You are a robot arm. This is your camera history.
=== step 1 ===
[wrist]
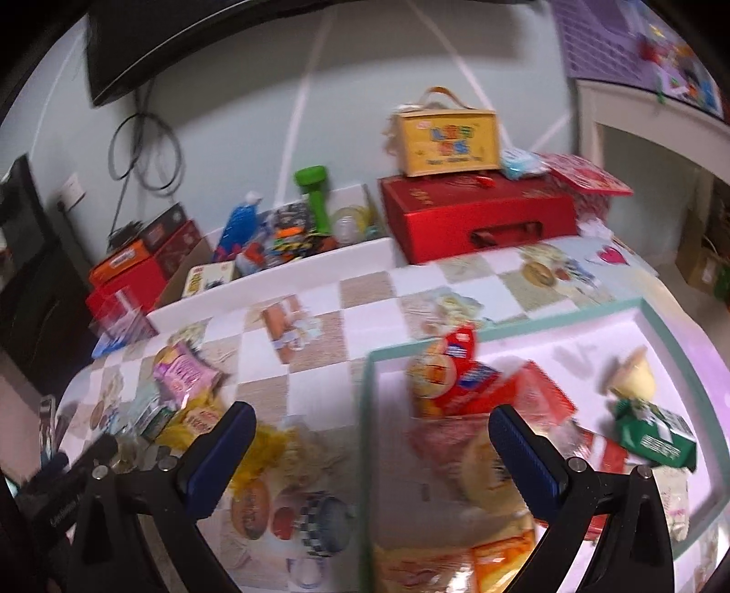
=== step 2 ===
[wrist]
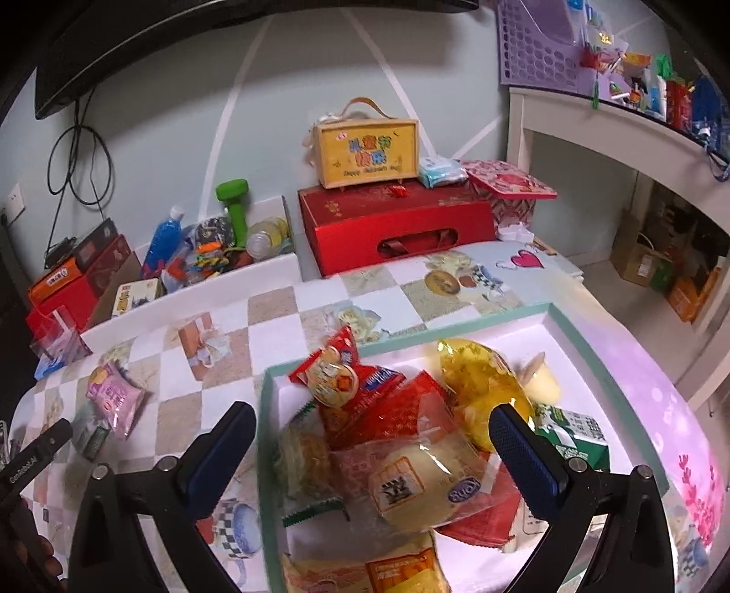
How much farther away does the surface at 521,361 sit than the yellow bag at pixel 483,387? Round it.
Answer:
0.07 m
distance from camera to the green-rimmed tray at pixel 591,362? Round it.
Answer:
0.20 m
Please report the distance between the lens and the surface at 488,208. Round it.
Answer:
0.46 m
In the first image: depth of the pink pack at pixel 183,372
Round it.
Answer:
0.24 m
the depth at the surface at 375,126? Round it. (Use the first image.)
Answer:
0.49 m
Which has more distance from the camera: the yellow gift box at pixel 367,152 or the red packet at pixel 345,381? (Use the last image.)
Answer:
the yellow gift box
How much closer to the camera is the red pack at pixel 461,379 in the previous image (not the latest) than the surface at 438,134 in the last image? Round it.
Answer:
0.41 m
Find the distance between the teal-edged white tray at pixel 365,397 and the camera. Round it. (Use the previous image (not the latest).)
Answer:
0.22 m
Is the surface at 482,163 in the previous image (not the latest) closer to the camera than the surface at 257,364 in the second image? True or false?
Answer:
false
